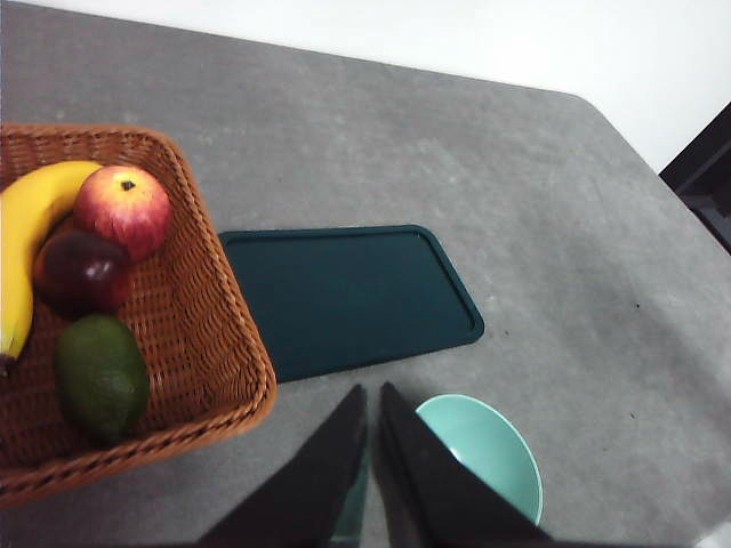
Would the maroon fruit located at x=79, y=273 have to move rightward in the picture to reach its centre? Yes
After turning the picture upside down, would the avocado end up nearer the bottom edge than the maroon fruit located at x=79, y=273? No
